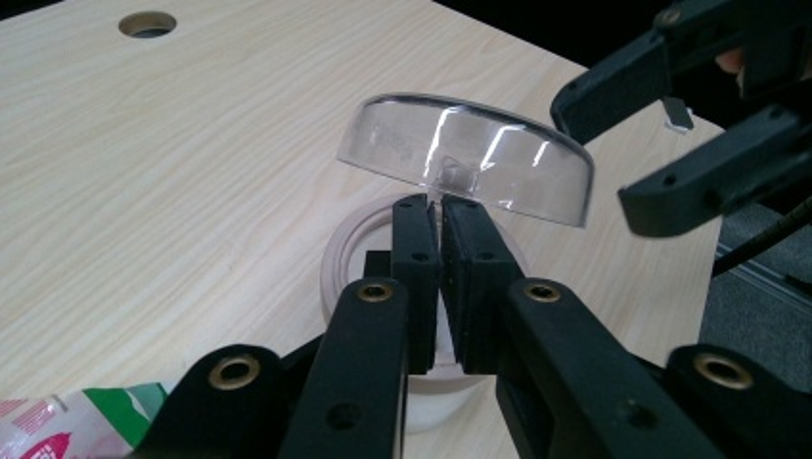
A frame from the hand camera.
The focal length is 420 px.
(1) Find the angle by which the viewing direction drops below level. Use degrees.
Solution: 53
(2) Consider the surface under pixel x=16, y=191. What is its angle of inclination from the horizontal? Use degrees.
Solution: 0
